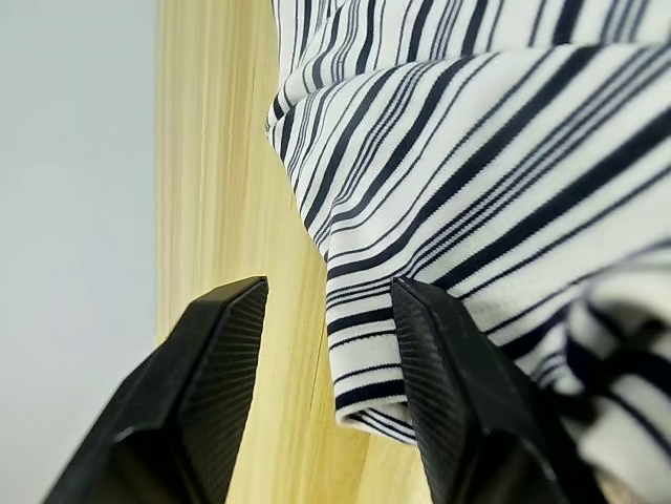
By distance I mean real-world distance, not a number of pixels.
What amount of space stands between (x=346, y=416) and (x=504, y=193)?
8.3 cm

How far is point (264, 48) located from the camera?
0.175m

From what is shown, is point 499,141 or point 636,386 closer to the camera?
point 636,386

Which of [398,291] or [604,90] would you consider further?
[398,291]

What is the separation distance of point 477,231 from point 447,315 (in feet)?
0.070

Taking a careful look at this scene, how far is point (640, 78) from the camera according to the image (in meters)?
0.045

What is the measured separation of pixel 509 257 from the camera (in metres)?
0.070

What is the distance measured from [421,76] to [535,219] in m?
0.051

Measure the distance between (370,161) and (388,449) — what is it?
89mm

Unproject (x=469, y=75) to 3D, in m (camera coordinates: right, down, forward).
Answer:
(0.031, -0.046, 0.075)

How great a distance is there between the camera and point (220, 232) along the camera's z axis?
0.265m

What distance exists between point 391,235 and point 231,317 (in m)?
0.053

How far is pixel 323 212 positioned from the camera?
0.126 m

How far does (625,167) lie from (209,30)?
34.0cm

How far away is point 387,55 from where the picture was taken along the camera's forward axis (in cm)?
9.9

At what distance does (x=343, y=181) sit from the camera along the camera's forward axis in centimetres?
11.5

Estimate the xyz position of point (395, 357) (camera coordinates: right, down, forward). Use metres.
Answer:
(0.017, 0.026, 0.092)

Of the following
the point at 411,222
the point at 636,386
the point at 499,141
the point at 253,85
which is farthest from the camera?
the point at 253,85

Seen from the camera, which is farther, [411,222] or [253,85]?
[253,85]

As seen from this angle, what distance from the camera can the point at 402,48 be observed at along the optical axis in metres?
0.094

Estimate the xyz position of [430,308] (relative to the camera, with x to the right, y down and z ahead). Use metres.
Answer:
(0.022, 0.009, 0.076)

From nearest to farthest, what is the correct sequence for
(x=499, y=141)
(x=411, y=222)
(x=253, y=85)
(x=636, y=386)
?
(x=636, y=386), (x=499, y=141), (x=411, y=222), (x=253, y=85)

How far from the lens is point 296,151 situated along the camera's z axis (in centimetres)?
14.4
